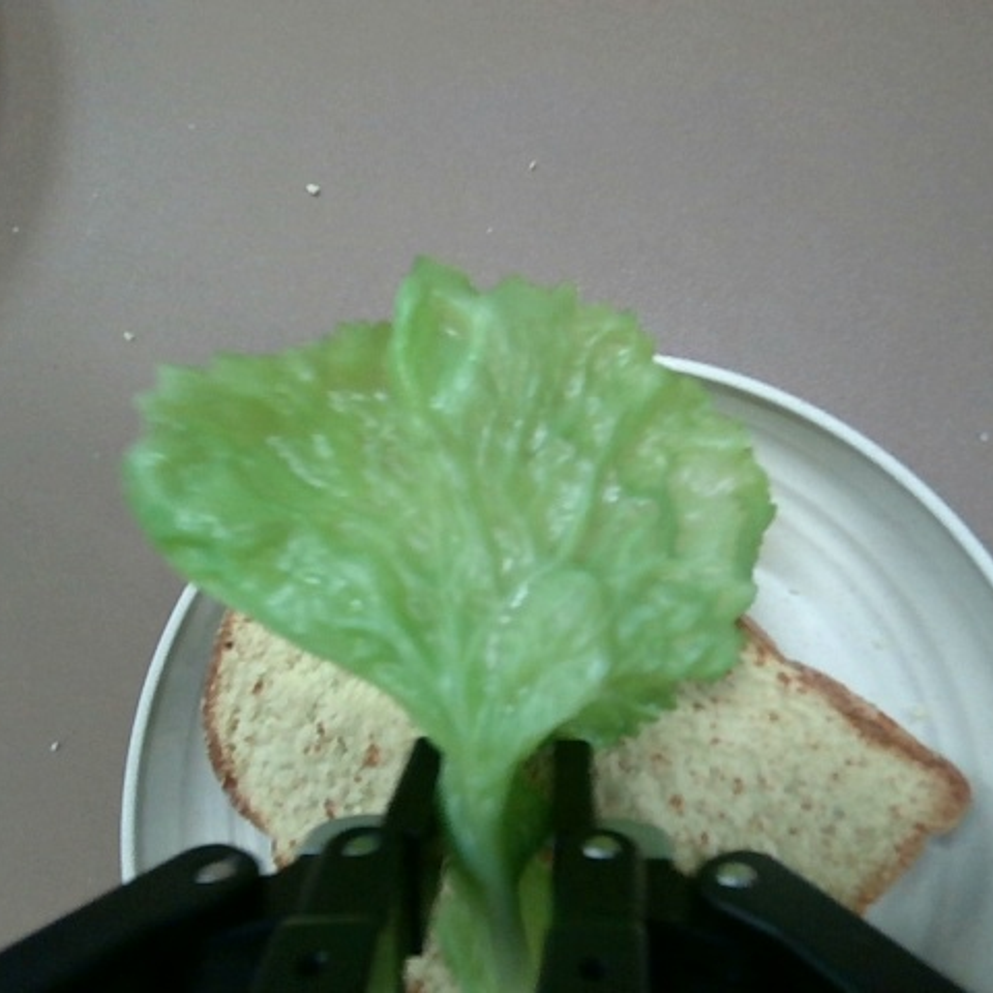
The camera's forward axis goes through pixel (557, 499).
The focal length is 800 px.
Prompt: where's the green lettuce leaf relative to the fingertips? xyz in cm, axes x right, y down, z forward
Response: -0.4, -6.0, -3.1

